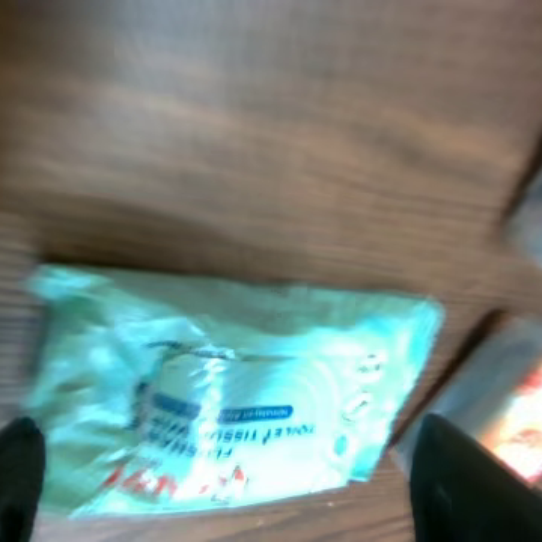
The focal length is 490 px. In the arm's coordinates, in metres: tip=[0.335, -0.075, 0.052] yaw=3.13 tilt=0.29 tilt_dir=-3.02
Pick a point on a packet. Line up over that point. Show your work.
Packet: pixel (222, 389)
Spot straight below the gripper: (170, 348)
Gap right in the image ≈ 0.013 m
Gap up in the image ≈ -0.015 m
Image right, in the arm's axes = (cos(yaw), sin(yaw)) = (cos(3.13), sin(3.13)) = (-1.000, 0.012)
Image up, in the arm's axes = (-sin(yaw), cos(yaw)) = (-0.012, -1.000)
Move = gap right × image right + gap up × image up = 0.013 × (-1.000, 0.012) + (-0.015) × (-0.012, -1.000) = (-0.013, 0.015) m
New position = tip + move = (0.335, -0.075) + (-0.013, 0.015) = (0.322, -0.060) m
Distance to move = √((-0.013)² + 0.015²) = 0.01985 m
Lined up to begin with (within 0.02 m)? 0.01985 < 0.02, so yes
